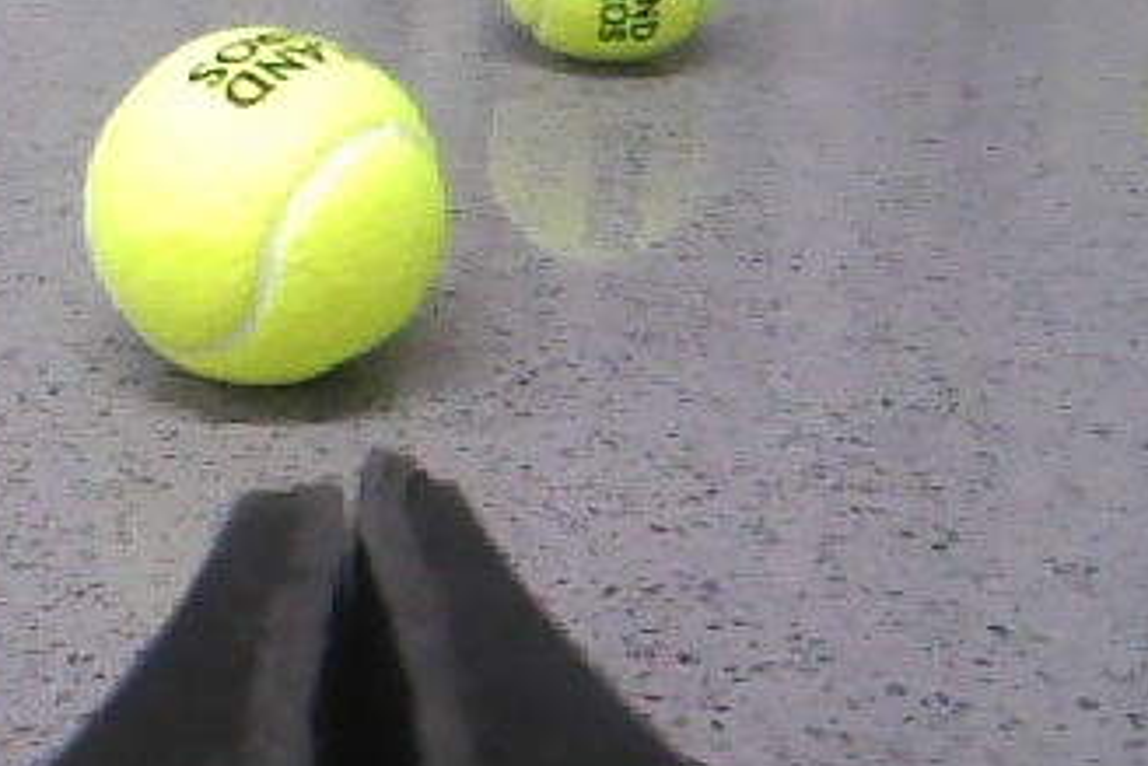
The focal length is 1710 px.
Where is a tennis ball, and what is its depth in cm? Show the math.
Position in the image: (260, 180)
Edge pixels: (107, 282), (426, 122)
Apparent span = √((426 − 107)² + (282 − 122)²) = 357 px
Actual span ≈ 6.6 cm
Depth = focal length × actual span ÷ apparent span = 1710 × 6.6 ÷ 357 = 31.6 cm
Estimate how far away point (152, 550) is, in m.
0.279
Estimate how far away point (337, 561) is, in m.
0.108
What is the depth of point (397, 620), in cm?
9.8
